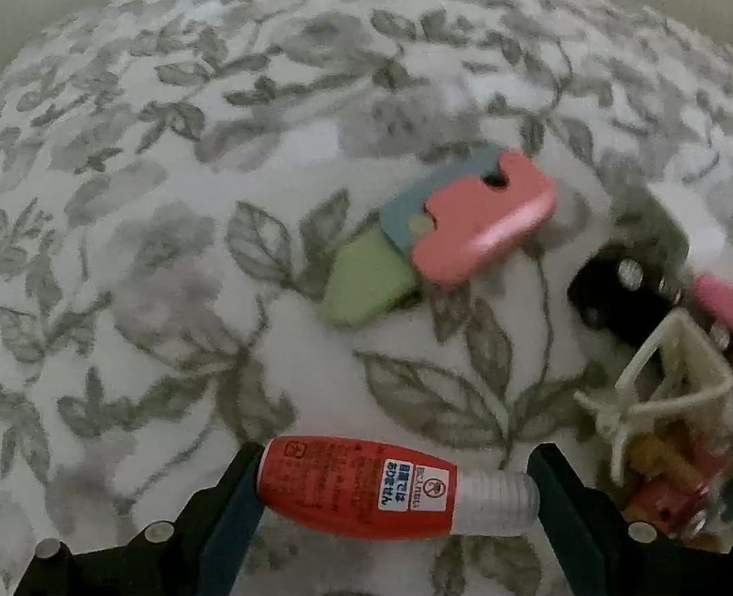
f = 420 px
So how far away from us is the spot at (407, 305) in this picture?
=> The spot at (407, 305) sits about 15.5 centimetres away.
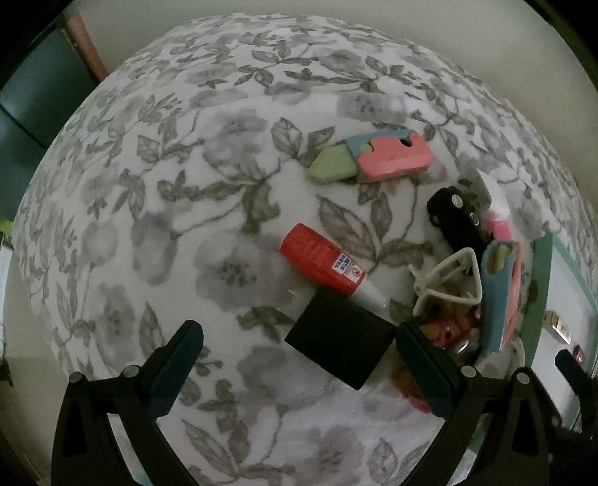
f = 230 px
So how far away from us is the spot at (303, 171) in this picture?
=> The spot at (303, 171) sits about 16.7 centimetres away.
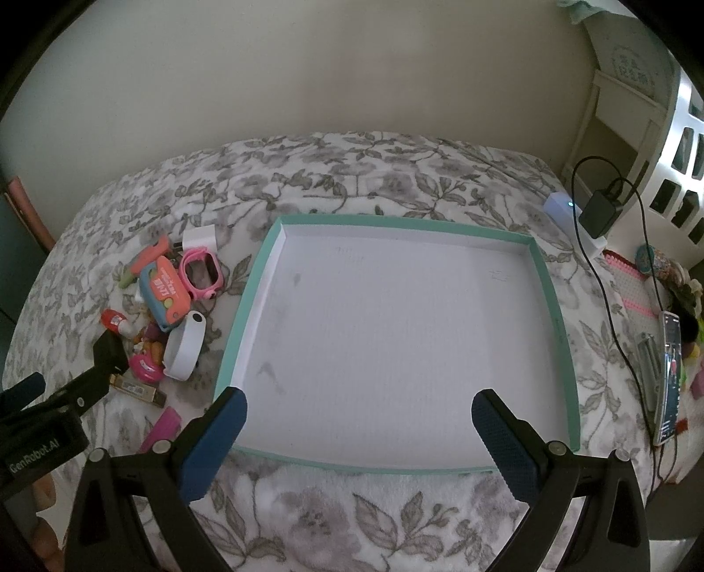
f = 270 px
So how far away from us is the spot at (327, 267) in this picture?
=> The spot at (327, 267) sits about 27.1 centimetres away.
